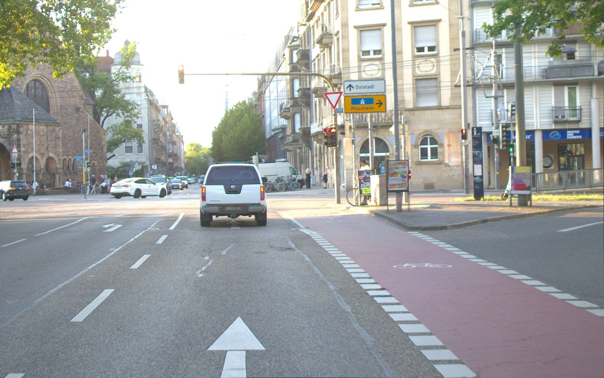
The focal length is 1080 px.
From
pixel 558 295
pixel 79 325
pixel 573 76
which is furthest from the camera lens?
pixel 573 76

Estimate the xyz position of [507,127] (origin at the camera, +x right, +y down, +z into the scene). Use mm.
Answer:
(11932, -3262, 61851)

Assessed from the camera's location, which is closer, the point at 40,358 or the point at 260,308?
the point at 40,358

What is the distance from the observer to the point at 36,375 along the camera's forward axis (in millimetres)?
7851

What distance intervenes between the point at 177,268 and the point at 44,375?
8.39m

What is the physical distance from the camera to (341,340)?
9482 mm

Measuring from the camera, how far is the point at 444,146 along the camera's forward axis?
261 feet

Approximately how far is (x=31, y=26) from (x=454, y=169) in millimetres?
35051

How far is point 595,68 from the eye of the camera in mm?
70318

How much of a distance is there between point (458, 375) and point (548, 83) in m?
66.2

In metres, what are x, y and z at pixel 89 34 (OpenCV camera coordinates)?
(-8.47, -6.00, 43.36)

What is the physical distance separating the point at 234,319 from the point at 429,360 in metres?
2.93

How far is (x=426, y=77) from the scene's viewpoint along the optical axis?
7466 cm

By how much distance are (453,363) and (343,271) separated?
7.03 meters

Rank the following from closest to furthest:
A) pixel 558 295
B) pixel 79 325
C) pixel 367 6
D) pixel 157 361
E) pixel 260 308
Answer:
pixel 157 361 → pixel 79 325 → pixel 260 308 → pixel 558 295 → pixel 367 6

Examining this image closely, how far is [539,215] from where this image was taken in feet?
95.5

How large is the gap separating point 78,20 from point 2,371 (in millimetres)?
36098

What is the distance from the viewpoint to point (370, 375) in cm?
785

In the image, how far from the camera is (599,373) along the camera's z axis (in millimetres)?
8001

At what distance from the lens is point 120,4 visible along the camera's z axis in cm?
4311

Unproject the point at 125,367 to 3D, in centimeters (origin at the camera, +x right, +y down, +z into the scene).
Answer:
(-132, 137, 816)

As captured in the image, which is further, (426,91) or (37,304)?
(426,91)

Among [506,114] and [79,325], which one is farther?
[506,114]
